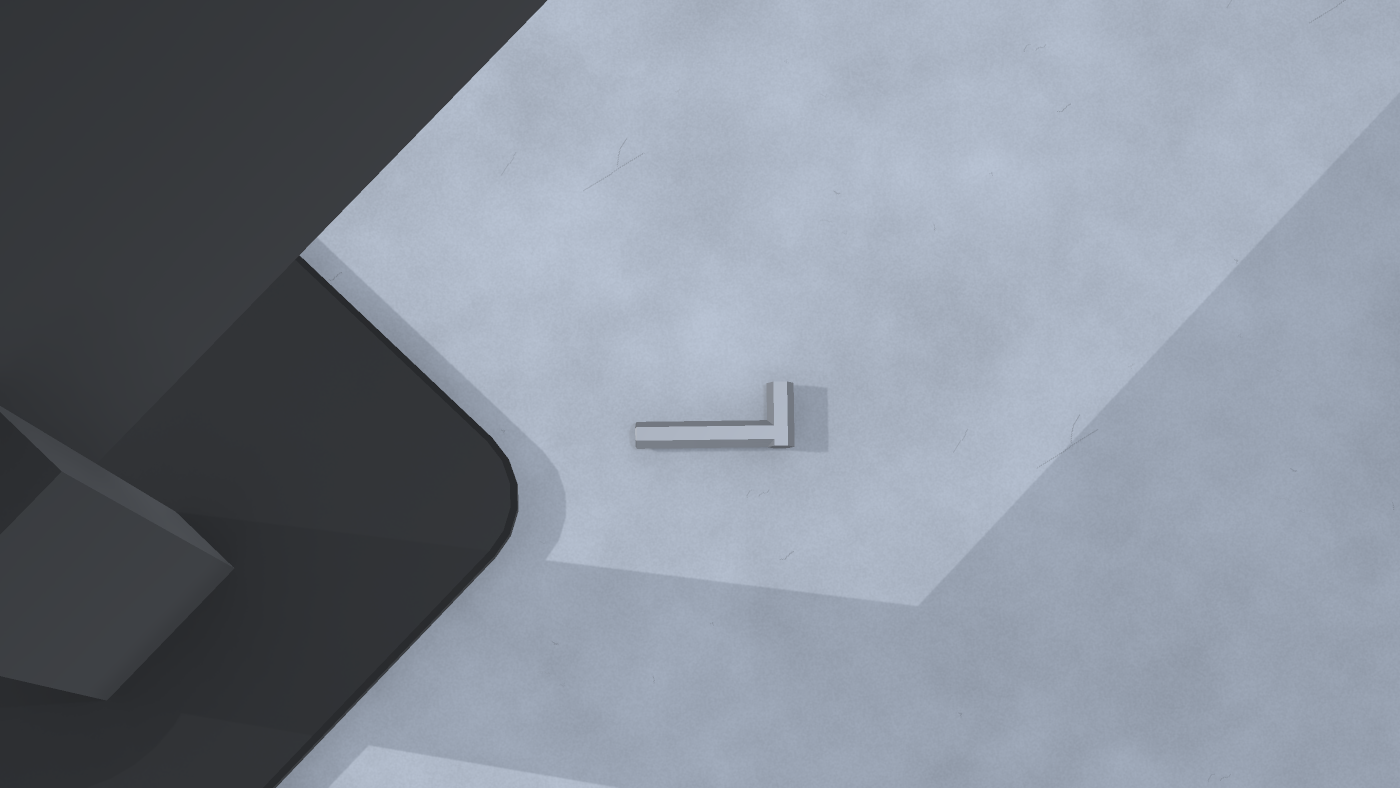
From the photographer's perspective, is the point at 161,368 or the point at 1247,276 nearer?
the point at 161,368

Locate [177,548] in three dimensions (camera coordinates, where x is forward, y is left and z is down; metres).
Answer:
(0.929, 0.144, 0.043)

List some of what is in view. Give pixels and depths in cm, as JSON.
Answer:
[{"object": "hex key", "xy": [727, 431], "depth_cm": 103.1}]

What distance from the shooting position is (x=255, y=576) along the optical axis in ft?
3.358

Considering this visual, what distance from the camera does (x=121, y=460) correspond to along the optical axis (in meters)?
1.028

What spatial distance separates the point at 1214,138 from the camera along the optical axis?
1.049 meters

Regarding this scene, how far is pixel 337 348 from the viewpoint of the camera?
1032 mm

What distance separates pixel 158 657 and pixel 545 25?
0.229 m

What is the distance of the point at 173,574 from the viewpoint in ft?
3.127

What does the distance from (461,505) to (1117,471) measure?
7.91 inches

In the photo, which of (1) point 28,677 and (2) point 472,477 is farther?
(2) point 472,477

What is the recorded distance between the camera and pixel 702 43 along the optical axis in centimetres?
105.4

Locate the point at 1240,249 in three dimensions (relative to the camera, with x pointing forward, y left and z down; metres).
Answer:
(1.045, -0.167, -0.045)

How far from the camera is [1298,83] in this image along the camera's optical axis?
1.052m

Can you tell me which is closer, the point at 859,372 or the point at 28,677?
the point at 28,677

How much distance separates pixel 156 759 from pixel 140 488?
0.082 metres

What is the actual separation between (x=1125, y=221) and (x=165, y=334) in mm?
330

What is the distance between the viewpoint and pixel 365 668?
3.345ft
